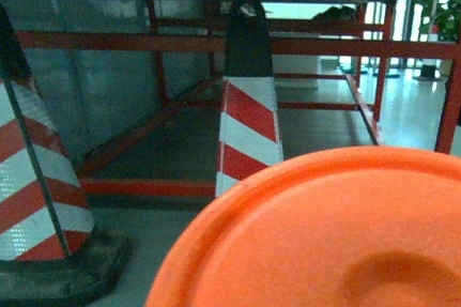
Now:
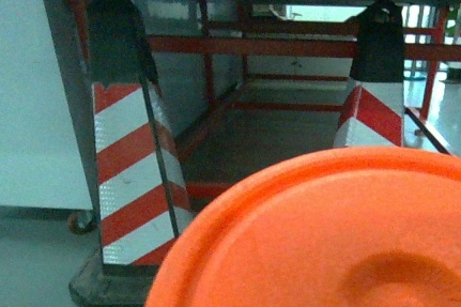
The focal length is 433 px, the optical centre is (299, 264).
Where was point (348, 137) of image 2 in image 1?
[221, 132]
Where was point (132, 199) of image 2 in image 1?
[7, 195]
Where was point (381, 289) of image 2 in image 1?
moved
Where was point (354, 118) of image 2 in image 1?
[225, 113]
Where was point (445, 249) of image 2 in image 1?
moved
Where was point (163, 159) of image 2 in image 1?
[36, 156]
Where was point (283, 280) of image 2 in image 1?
moved
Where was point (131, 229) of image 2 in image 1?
[10, 225]
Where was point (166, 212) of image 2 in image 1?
[44, 208]
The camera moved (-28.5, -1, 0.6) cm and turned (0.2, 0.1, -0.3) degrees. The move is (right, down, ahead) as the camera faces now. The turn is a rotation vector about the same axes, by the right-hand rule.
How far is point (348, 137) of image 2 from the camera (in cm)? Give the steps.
Same point in image 1: (221, 132)
Lens distortion: small
Corrected for the turn = (221, 132) rotated by (-0.2, -0.1, 0.3) degrees = (221, 133)
Shift in x = 221 - 348 = -127 px
Pixels from centre = 221 - 299 = -78 px
Depth = (focal length * move right - pixels from centre * move ahead) / shift = (433 * (-28.5) - (-78) * 0.6) / (-127) = (-12340.5 - (-46.8)) / (-127) = -12293.7 / (-127) = 96.8 cm
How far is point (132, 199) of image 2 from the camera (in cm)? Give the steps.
Same point in image 1: (7, 195)
Lens distortion: small
Corrected for the turn = (7, 195) rotated by (-0.2, -0.1, 0.3) degrees = (6, 195)
Shift in x = 6 - 132 = -126 px
Pixels from centre = 6 - 299 = -293 px
Depth = (focal length * move right - pixels from centre * move ahead) / shift = (433 * (-28.5) - (-293) * 0.6) / (-126) = (-12340.5 - (-175.8)) / (-126) = -12164.7 / (-126) = 96.5 cm
